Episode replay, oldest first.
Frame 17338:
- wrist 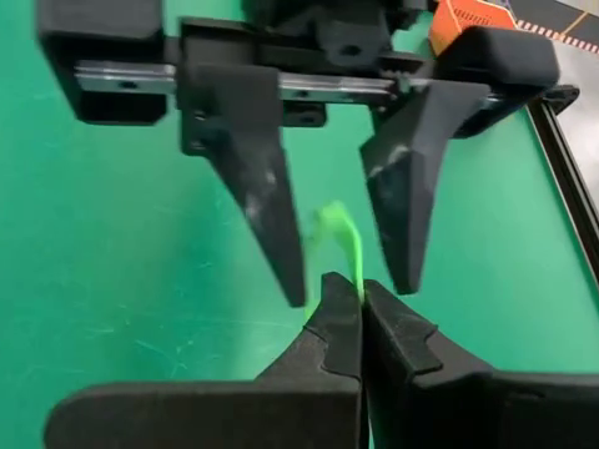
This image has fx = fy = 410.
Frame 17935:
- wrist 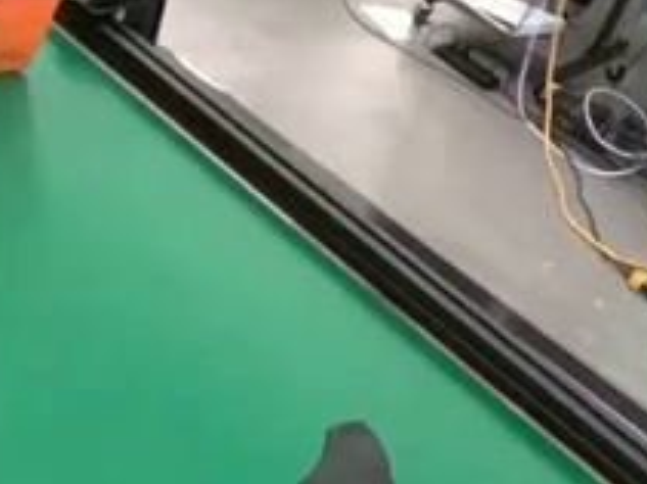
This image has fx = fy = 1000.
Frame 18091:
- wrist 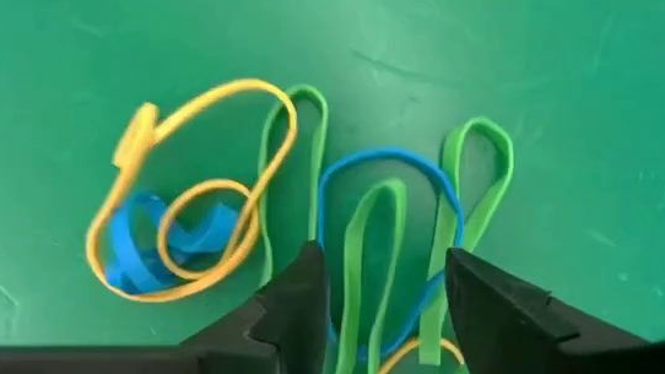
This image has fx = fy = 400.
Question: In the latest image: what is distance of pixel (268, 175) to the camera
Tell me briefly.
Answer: Maybe 12.0cm.

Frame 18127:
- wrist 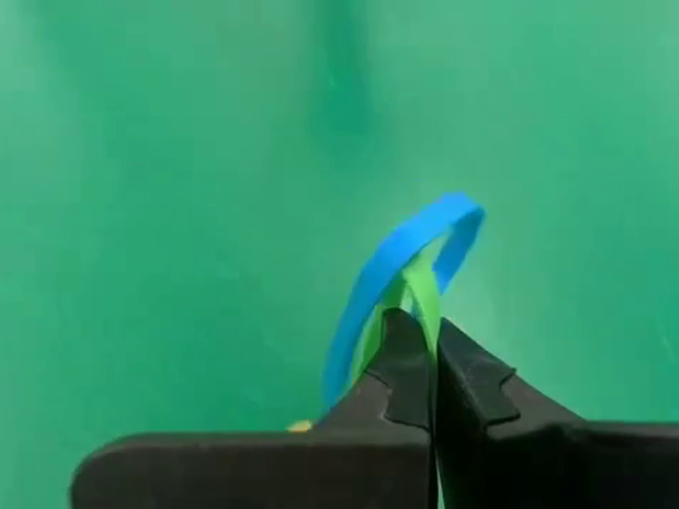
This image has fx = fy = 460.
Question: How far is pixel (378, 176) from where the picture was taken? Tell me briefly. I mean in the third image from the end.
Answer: 248.5cm, roughly.

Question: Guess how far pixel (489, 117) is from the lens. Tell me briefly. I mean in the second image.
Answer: Roughly 297.9cm.

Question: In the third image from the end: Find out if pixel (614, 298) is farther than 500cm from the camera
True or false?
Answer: False.

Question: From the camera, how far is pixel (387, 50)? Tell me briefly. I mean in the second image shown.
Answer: Close to 316.0cm.

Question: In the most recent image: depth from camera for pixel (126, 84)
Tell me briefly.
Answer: Estimated at 25.6cm.

